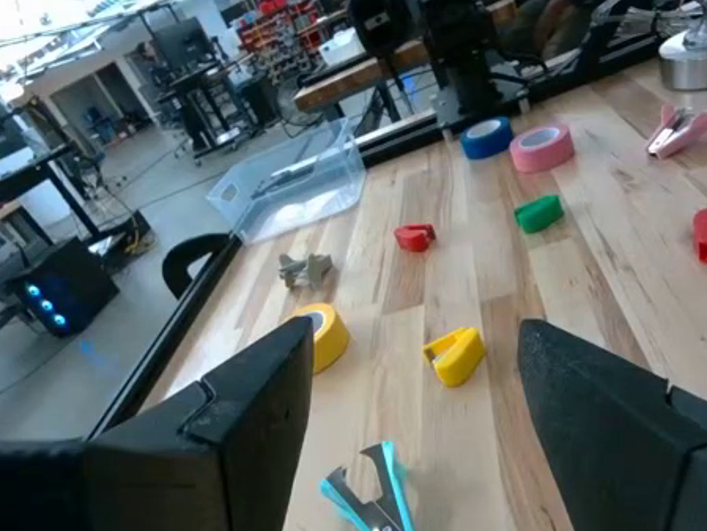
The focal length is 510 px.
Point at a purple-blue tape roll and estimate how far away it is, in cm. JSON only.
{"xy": [485, 139], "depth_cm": 59.9}
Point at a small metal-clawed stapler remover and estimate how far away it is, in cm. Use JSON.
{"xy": [380, 517], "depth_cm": 25.3}
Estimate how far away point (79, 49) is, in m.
4.61
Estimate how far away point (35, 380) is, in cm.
296.0
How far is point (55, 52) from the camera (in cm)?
451.8
